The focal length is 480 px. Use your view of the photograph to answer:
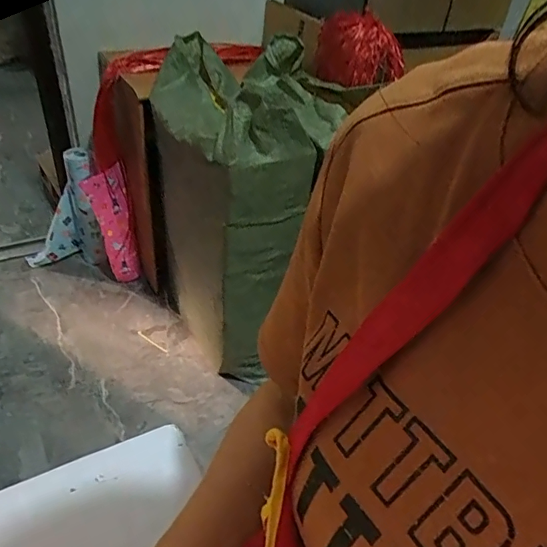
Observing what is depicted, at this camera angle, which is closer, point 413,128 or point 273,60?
point 413,128

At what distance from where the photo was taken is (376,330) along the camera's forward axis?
0.618 feet

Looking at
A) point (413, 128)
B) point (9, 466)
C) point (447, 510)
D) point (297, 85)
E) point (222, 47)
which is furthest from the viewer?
point (222, 47)

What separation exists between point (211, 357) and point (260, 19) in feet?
4.694

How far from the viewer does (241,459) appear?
0.352 m

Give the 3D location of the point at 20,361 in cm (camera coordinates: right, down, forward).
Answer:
(-90.2, 31.5, 169.9)

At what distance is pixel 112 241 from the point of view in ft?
6.357

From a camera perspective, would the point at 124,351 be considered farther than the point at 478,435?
Yes

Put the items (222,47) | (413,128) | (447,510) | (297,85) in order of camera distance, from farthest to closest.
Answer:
(222,47) > (297,85) > (413,128) > (447,510)

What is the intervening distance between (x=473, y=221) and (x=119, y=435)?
61.08 inches

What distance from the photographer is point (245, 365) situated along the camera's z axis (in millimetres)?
1613

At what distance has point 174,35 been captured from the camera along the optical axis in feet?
4.896

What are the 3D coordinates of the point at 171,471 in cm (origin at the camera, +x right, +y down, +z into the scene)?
(-9.8, 19.0, 45.3)

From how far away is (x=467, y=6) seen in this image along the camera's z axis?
178.3 centimetres

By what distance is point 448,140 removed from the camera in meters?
0.196

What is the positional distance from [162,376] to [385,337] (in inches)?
62.93

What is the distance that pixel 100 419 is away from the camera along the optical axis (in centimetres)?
153.9

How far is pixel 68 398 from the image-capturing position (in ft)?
5.124

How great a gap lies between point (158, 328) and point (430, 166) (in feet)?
5.783

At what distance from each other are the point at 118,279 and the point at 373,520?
2014mm

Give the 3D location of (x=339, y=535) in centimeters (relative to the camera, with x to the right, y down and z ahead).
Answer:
(2.4, 9.6, 17.3)

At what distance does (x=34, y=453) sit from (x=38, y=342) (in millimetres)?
485

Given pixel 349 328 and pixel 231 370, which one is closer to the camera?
pixel 349 328
